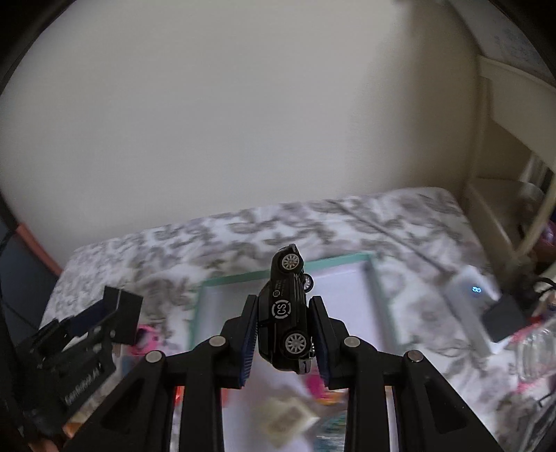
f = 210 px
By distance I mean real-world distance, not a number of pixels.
### Give an estimate of the distance between the point at (245,269) and the point at (334,185).
around 8.5 in

### Estimate how far from the lens the point at (334,185) is.
around 14.6 in

### When you look at this photo, can you tell me which of the two, the point at (204,273) or the point at (204,376), is positioned farther away from the camera that took it?
the point at (204,273)

### The point at (320,396) is how far from the point at (134,200)?
around 21.3 in

### How far would I have to move to get from the point at (154,250) to the point at (204,376) in a straight line?
around 16.8 in

### Tell me: the point at (245,269) or the point at (320,396), which is nearer the camera?
the point at (320,396)

### What's the camera's distance to the point at (134,200)?
around 16.9 in

